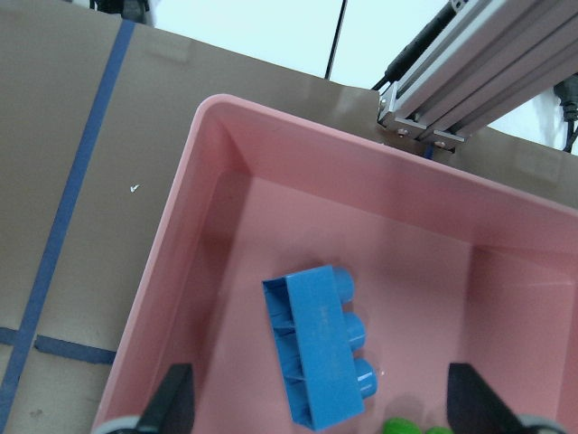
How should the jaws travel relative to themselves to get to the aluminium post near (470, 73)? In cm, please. right 9.1 / up 13.2 / forward 10.0
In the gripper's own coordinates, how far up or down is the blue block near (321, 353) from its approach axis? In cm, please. down 4.1
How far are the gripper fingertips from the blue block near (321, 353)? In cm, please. 11.3
